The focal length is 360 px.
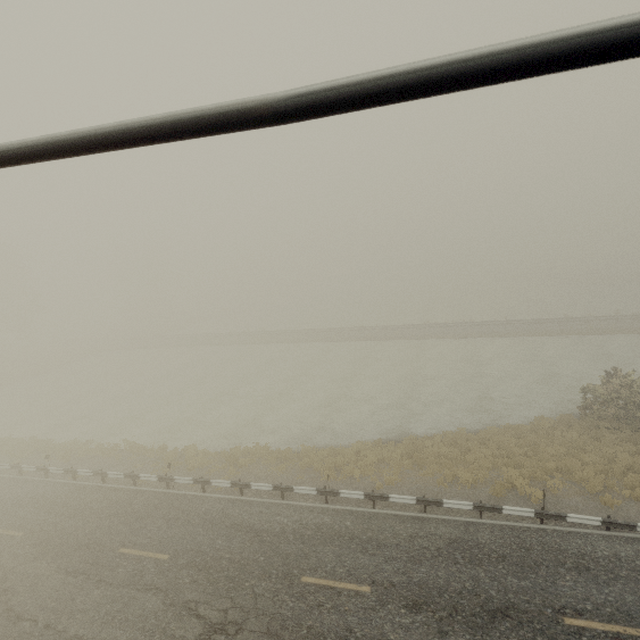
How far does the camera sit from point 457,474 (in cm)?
1628

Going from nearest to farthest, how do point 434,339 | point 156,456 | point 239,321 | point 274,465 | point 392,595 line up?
point 392,595 → point 274,465 → point 156,456 → point 434,339 → point 239,321

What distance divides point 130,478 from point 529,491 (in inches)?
707

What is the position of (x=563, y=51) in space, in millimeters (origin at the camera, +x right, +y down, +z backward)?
(479, -527, -724)

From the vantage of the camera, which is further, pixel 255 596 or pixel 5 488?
pixel 5 488

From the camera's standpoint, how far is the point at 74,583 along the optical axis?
1250 cm

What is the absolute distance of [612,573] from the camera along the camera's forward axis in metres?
10.7

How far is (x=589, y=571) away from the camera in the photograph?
10.9 metres

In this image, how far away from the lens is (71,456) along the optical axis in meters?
21.6

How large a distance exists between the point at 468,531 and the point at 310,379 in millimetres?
21699

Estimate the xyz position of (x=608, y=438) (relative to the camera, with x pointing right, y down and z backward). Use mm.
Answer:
(13824, 5688, -17351)

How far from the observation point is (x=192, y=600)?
1134 centimetres

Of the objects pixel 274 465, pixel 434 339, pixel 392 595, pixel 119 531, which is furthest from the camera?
pixel 434 339

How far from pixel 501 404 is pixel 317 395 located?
1335 centimetres

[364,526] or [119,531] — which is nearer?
[364,526]

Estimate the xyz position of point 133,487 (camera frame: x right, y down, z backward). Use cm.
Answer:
(-931, 839, -1807)

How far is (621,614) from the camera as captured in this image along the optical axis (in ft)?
31.3

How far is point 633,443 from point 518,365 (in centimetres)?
1365

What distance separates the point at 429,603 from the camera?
10.4 metres

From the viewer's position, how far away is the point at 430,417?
75.7 feet

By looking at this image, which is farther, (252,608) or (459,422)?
(459,422)
